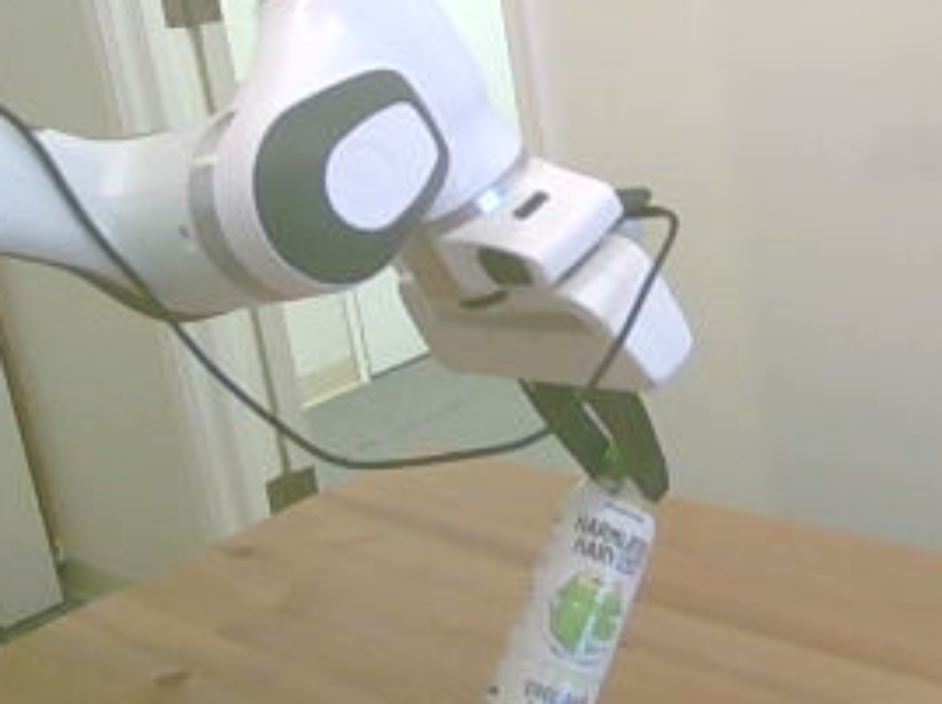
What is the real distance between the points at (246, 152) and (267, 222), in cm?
3.2
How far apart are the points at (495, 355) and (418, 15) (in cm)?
20.8
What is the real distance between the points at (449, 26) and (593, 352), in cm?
18.0
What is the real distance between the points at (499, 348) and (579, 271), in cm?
11.5
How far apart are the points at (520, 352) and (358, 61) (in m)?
0.197
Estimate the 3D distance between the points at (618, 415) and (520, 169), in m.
0.152
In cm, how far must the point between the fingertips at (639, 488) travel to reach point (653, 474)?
2.7
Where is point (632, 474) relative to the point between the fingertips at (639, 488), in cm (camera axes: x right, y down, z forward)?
-0.4, -1.2, -2.9
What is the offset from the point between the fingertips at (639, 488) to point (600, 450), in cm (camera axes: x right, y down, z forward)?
-2.3, -2.3, -0.4
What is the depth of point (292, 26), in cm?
64.1
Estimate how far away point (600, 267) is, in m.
0.683
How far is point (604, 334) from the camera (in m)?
0.694
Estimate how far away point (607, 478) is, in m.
0.818
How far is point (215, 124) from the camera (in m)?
0.634
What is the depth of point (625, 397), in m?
0.768
